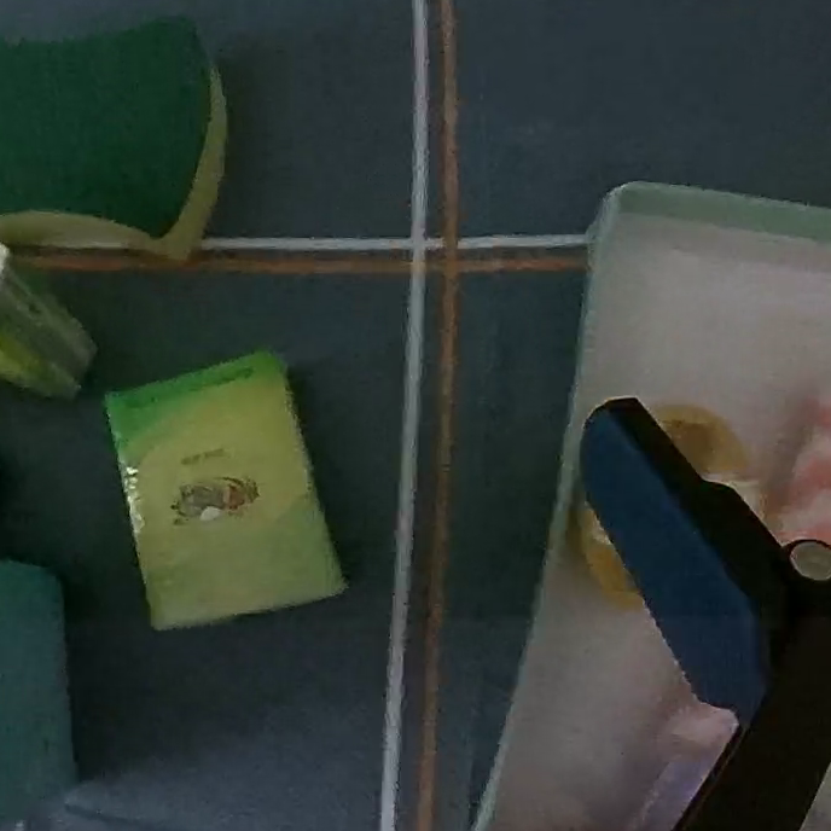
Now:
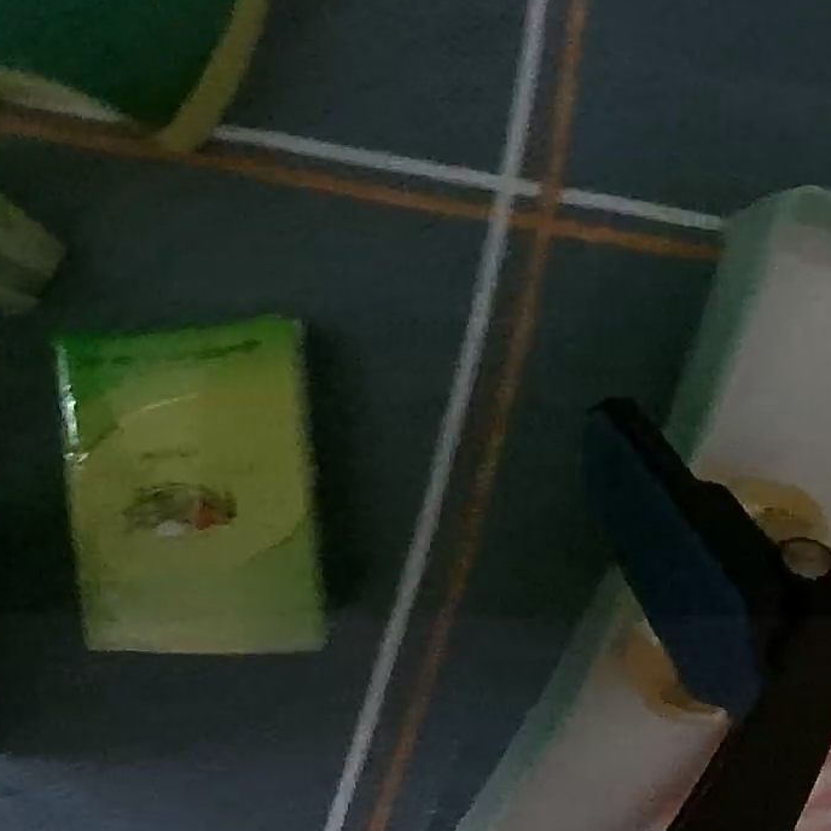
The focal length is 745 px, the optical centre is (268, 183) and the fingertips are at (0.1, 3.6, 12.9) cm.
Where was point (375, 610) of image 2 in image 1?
[381, 577]
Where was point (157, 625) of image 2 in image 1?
[210, 596]
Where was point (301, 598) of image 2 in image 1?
[319, 556]
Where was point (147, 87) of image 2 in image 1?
[148, 211]
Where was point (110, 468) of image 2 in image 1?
[157, 476]
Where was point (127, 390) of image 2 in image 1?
[162, 420]
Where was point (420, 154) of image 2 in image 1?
[354, 234]
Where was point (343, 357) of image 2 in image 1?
[319, 384]
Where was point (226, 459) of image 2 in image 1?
[243, 453]
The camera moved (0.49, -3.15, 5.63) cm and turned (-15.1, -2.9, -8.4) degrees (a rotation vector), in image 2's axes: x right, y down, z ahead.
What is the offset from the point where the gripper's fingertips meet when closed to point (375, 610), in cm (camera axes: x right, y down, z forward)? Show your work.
Same point in image 1: (381, 577)
Lens distortion: large, but it has little effect on this depth
Corrected for the turn = (381, 577) rotated by (15.1, 2.9, 8.4) degrees = (367, 368)
Disparity in y = 368 − 610 = -242 px
Pixels from centre = 368 − 183 = 185 px
Depth = (focal length × move down − pixels from centre × move ahead) / disparity = (745 × (-3.15) − 185 × 5.63) / (-242) = (-2346.75 − 1041.55) / (-242) = -3388.3 / (-242) = 14.0 cm
Right of the camera ≈ 2.3 cm
Down from the camera ≈ 9.2 cm
From the fingertips = (right, down, depth) − fingertips = (2.3, 9.2, 14.0) − (0.1, 3.6, 12.9) = (2.2, 5.6, 1.1) cm
If I closed now, would that point be between the fingertips? no
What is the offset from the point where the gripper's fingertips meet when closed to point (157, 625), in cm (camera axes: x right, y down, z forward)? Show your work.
Same point in image 1: (210, 596)
Lens distortion: large, but it has little effect on this depth
Corrected for the turn = (210, 596) rotated by (15.1, 2.9, 8.4) degrees = (212, 358)
Disparity in y = 358 − 625 = -267 px
Pixels from centre = 358 − 183 = 175 px
Depth = (focal length × move down − pixels from centre × move ahead) / disparity = (745 × (-3.15) − 175 × 5.63) / (-267) = (-2346.75 − 985.25) / (-267) = -3332 / (-267) = 12.5 cm
Right of the camera ≈ -2.1 cm
Down from the camera ≈ 8.5 cm
From the fingertips = (right, down, depth) − fingertips = (-2.1, 8.5, 12.5) − (0.1, 3.6, 12.9) = (-2.2, 4.9, -0.4) cm
If I closed now, would that point be between the fingertips? no
